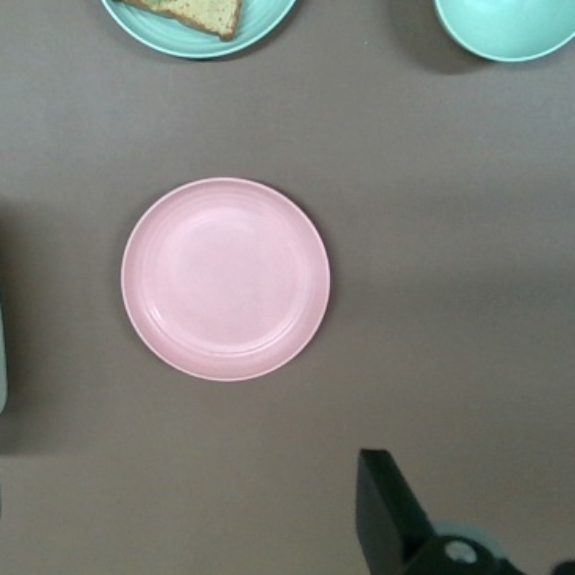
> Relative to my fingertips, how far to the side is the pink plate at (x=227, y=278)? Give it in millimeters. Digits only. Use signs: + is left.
-19
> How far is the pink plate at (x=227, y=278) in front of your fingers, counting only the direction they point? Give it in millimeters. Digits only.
436
